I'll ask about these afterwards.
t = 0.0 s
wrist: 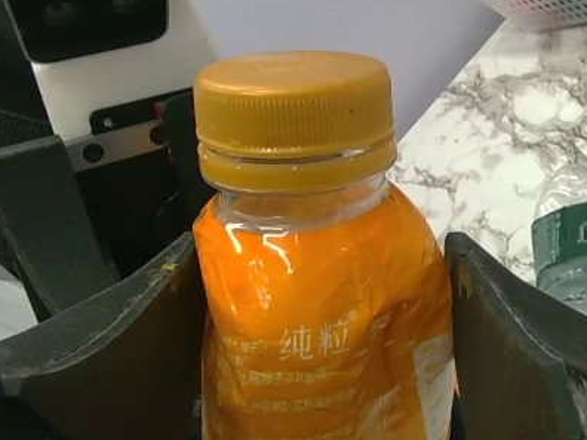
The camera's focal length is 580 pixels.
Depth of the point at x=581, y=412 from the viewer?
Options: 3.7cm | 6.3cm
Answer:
6.3cm
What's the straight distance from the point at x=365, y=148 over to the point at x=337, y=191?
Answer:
1.0cm
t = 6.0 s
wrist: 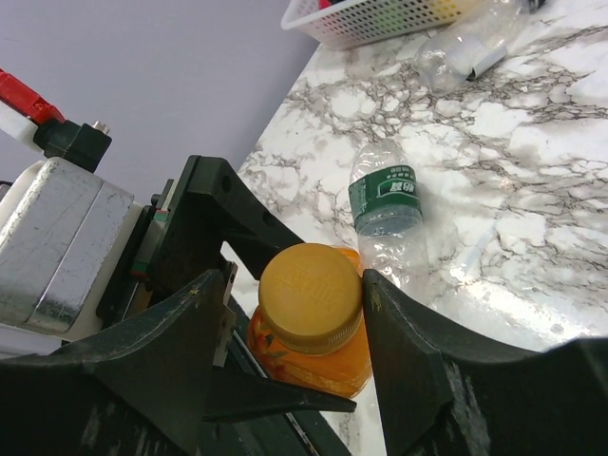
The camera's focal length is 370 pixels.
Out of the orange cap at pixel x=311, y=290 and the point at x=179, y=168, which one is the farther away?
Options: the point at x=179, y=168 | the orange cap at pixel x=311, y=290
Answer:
the point at x=179, y=168
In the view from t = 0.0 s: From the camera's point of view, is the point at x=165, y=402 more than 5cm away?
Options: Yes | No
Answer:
Yes
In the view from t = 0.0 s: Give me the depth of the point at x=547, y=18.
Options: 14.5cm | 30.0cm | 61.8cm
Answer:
61.8cm
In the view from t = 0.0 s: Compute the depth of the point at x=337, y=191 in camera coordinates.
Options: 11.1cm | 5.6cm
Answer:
11.1cm
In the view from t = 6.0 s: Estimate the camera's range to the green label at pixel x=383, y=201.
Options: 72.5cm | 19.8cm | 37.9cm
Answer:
37.9cm
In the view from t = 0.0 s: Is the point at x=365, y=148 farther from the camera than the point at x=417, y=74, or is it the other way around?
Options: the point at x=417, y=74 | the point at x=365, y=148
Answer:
the point at x=417, y=74
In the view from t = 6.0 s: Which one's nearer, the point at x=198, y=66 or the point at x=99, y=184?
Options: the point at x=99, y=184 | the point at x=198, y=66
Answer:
the point at x=99, y=184
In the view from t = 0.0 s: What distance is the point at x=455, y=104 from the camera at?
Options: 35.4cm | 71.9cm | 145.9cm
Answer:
71.9cm
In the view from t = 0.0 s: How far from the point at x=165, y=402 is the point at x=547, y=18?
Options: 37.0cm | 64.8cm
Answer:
64.8cm
